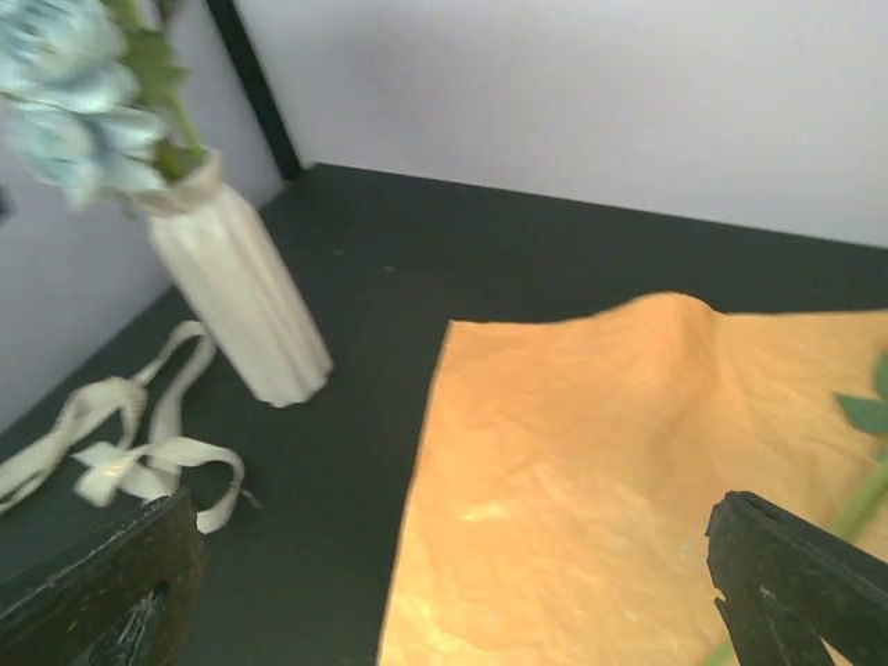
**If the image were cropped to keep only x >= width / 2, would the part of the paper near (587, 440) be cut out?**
No

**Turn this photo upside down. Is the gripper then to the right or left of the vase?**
Left

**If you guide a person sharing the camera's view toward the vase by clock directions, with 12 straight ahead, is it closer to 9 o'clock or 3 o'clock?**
9 o'clock

